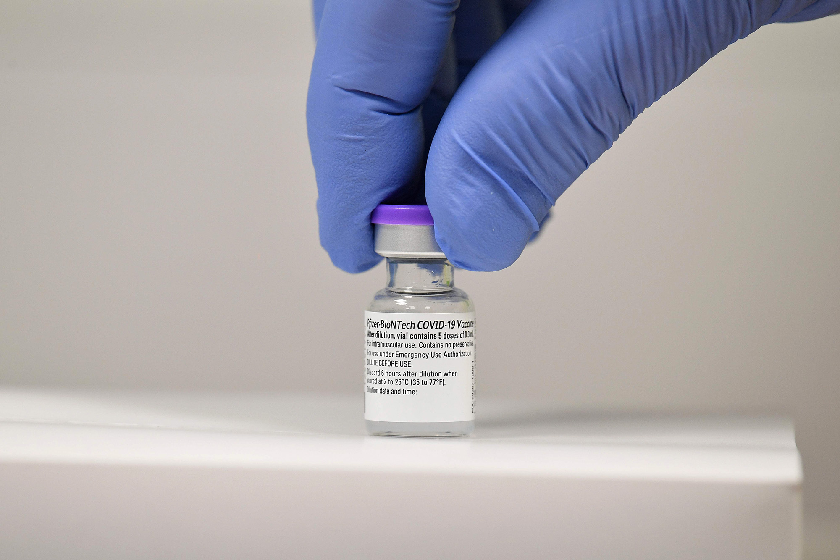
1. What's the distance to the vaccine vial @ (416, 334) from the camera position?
173 millimeters
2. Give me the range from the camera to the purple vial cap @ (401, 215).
175 millimeters
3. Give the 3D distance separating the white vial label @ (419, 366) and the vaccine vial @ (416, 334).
5 millimeters
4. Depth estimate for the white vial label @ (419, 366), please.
173 millimeters
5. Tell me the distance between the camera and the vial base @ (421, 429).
175 millimeters
